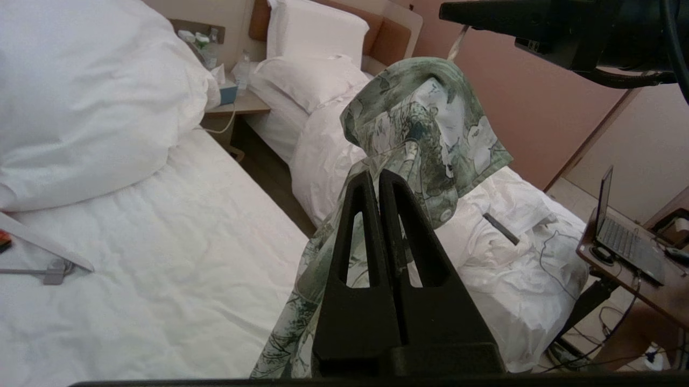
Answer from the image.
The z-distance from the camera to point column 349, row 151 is 142 centimetres.
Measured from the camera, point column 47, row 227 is 76 centimetres away.
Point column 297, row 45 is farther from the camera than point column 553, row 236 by 37 centimetres.
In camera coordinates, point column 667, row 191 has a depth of 332 centimetres.
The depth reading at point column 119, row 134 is 84 centimetres.
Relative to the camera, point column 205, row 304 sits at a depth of 74 centimetres.
